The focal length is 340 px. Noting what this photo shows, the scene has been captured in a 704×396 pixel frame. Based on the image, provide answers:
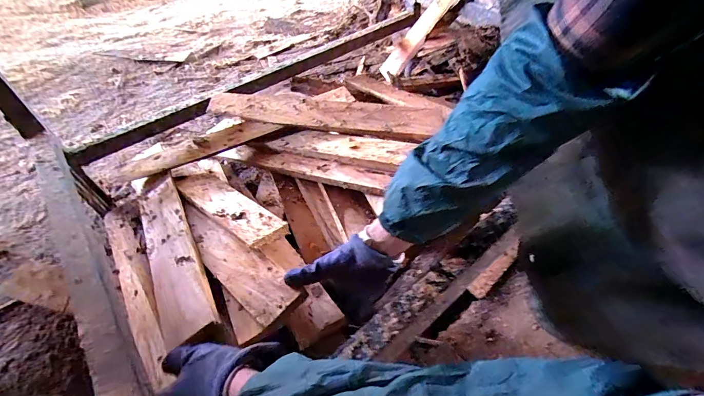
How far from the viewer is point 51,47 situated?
4.789 ft

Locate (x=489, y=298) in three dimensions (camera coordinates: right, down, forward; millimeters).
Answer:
(208, 153, 514)

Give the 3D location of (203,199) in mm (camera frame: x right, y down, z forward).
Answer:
(-270, 2, 618)

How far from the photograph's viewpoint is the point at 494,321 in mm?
487

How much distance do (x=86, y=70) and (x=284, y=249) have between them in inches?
51.59

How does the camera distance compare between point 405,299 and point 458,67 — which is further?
point 458,67

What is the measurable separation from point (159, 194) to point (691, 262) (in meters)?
0.765

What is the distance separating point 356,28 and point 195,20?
79.2 centimetres

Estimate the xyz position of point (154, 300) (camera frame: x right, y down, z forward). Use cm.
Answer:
(-30.1, 15.6, 51.9)

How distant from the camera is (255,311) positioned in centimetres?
45.0

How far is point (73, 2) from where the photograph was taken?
170.3cm

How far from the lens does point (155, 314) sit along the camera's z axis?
0.508 meters

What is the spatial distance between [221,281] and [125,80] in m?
1.130

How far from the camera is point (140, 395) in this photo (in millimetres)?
285

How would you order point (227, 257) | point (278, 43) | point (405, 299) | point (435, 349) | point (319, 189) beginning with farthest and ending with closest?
point (278, 43) → point (319, 189) → point (227, 257) → point (435, 349) → point (405, 299)

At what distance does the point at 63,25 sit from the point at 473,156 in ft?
6.889

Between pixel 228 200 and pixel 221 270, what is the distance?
0.145 m

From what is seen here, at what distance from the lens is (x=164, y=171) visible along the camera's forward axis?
673mm

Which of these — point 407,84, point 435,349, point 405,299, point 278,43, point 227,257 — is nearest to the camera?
point 405,299

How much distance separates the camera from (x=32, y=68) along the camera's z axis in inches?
52.51

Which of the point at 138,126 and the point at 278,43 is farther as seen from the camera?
the point at 278,43

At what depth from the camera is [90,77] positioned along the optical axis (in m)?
1.279

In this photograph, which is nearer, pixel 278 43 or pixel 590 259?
pixel 590 259
